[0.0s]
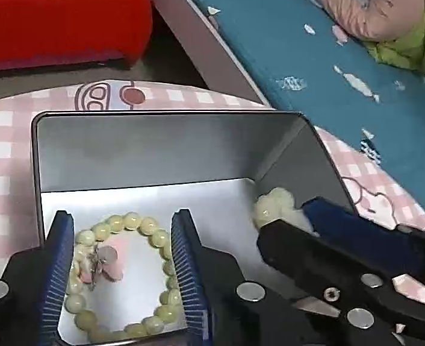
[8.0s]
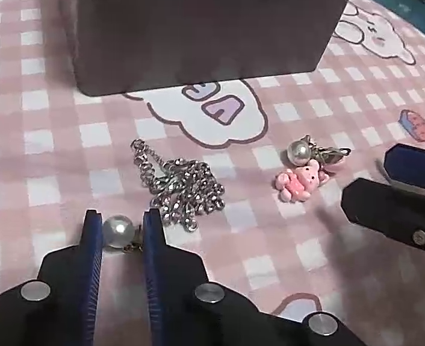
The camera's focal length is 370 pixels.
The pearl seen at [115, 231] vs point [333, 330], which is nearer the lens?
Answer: point [333, 330]
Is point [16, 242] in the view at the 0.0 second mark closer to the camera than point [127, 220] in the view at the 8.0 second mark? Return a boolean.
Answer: false
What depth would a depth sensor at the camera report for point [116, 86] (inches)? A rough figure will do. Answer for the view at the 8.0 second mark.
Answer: 6 inches
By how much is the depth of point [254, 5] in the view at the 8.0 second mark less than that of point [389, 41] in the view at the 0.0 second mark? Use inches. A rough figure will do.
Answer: 41 inches
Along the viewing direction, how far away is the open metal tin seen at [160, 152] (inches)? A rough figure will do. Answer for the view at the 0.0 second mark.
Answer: 7 inches
